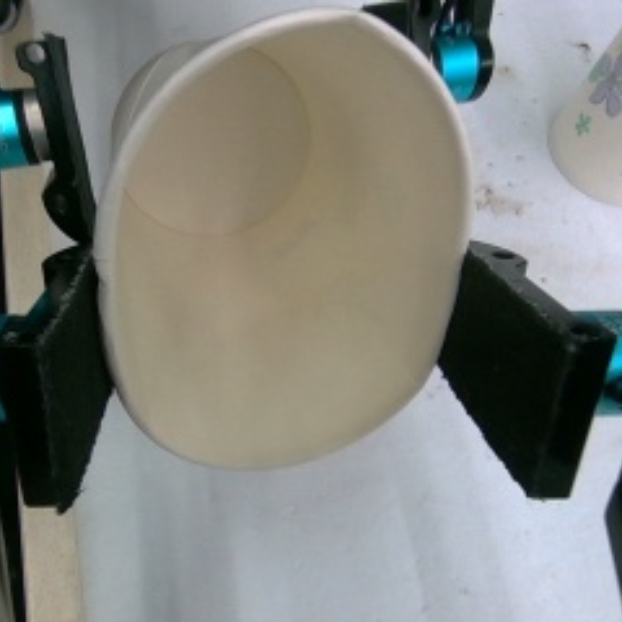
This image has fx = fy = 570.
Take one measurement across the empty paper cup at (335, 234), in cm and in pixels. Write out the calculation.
Actual size ≈ 6.4 cm
Edge pixels: (94, 256), (468, 222)
Apparent size = √((468 − 94)² + (256 − 222)²) = 376 px
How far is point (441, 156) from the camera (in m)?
0.10
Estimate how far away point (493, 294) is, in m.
0.09
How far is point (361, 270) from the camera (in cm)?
12.4
